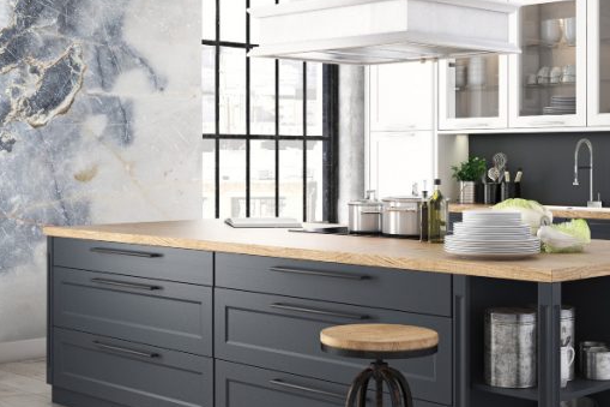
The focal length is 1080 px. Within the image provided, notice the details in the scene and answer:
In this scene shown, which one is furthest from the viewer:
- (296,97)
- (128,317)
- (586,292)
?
(296,97)

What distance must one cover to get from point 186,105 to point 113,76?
0.58 m

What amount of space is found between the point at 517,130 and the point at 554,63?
0.50 metres

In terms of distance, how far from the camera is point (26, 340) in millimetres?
6073

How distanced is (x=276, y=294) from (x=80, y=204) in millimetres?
2620

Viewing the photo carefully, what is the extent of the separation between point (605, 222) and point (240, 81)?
2.61m

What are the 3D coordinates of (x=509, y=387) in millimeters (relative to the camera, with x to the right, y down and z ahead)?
(608, 545, 3272)

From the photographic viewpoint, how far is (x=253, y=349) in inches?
158

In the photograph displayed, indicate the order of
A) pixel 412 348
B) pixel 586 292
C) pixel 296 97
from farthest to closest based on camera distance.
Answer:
pixel 296 97 → pixel 586 292 → pixel 412 348

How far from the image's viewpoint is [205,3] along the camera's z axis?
7.23 m

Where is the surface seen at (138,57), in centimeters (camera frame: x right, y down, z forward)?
(-101, -89, 648)

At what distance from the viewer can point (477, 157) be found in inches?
298

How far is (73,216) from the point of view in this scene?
20.3ft

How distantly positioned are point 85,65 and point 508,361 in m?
3.72

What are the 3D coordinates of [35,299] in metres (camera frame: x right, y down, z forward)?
(-1.54, 0.55, 6.09)

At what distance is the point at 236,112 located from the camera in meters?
7.40

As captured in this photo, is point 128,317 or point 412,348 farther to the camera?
point 128,317

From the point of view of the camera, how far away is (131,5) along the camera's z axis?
6.42m

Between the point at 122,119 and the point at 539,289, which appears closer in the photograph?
the point at 539,289

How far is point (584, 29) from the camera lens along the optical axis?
6729mm

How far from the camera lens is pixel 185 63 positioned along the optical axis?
6744mm

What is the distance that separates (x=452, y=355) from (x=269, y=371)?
2.79 feet

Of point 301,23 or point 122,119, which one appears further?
point 122,119
